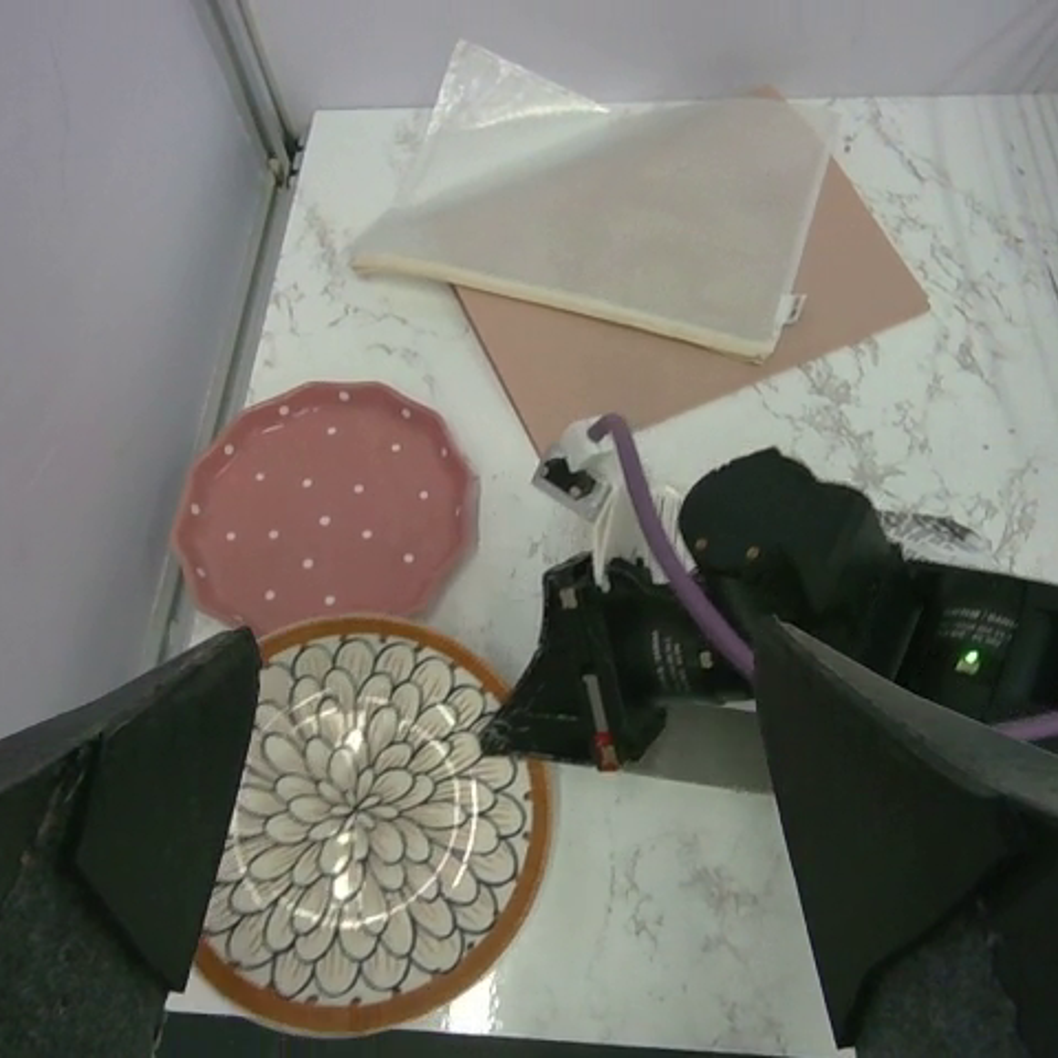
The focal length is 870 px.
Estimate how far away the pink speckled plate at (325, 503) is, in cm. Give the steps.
Actual size ≈ 19.7 cm
Edge pixels: (174, 523), (474, 486)
Size in pixels = √((474 − 174)² + (523 − 486)²) = 302 px
Depth = focal length × actual size ÷ size in pixels = 870 × 19.7 ÷ 302 = 56.8 cm
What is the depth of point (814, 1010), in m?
0.435
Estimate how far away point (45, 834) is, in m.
0.082
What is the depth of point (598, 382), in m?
0.605
